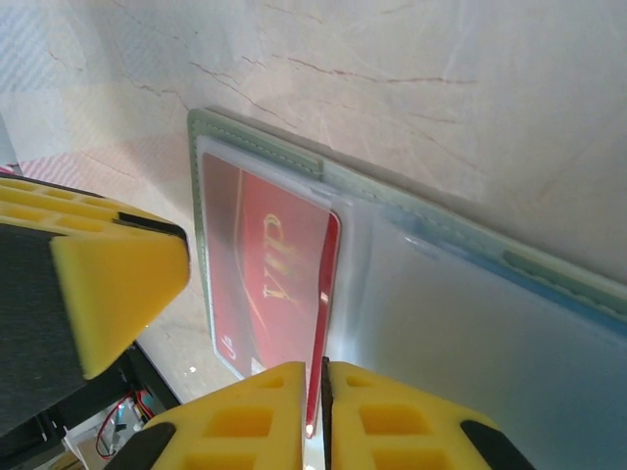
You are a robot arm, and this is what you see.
**What's the approach distance from the fingertips to the card holder near 257,139?**
4.1cm ahead.

**Relative to my fingertips, how far to the side is the card holder near 257,139?**
Roughly 1.6cm left for the card holder near 257,139.

